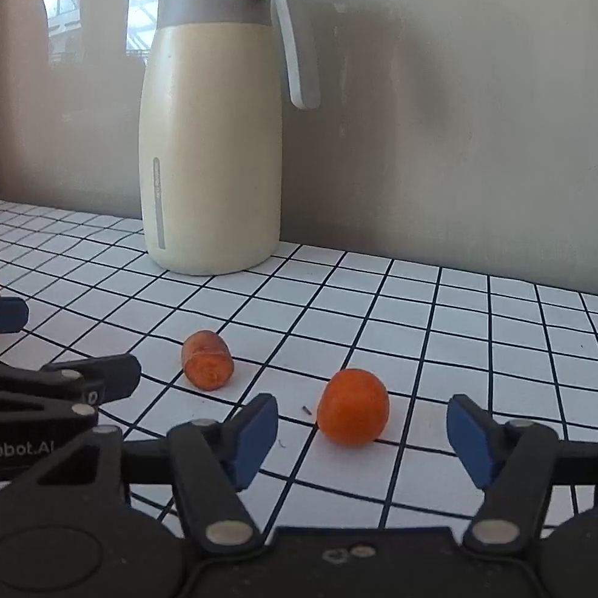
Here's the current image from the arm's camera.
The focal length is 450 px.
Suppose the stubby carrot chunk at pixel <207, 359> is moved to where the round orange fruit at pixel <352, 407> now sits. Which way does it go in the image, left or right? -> right
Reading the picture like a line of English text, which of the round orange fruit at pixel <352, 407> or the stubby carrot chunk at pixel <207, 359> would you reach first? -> the stubby carrot chunk
